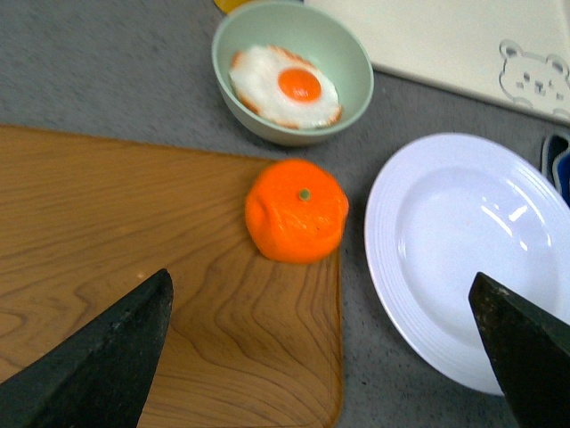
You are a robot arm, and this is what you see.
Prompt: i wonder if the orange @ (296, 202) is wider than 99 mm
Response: no

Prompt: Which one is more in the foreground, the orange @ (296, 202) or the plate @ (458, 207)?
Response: orange

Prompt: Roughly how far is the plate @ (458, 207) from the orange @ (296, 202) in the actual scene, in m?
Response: 0.193

